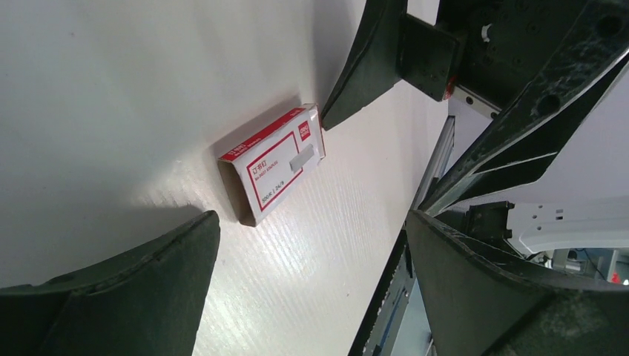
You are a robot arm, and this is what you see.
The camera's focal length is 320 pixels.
- the red-and-white box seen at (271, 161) lateral position vs fingertips: 21 mm left
- axial distance tip to the red-and-white box: 33 mm
